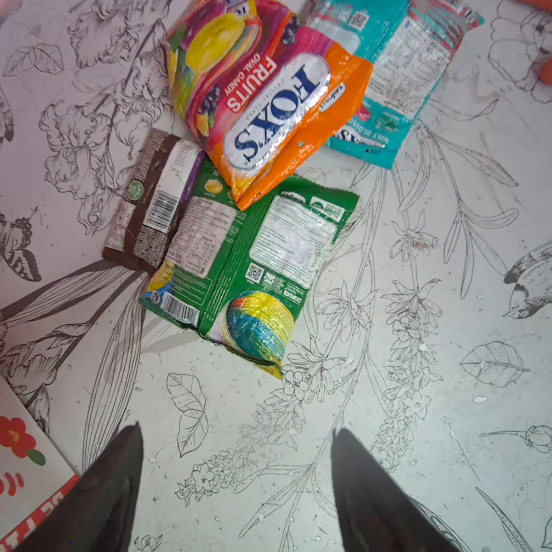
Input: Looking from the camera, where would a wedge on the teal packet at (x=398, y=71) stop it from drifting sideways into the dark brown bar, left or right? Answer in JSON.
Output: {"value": "left"}
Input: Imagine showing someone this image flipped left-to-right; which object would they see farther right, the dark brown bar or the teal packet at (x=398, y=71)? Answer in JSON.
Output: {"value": "the dark brown bar"}
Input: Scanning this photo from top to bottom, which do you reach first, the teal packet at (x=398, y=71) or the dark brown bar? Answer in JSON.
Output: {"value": "the teal packet"}
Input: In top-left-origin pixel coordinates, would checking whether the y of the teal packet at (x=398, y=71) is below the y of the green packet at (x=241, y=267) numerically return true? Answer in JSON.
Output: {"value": "yes"}
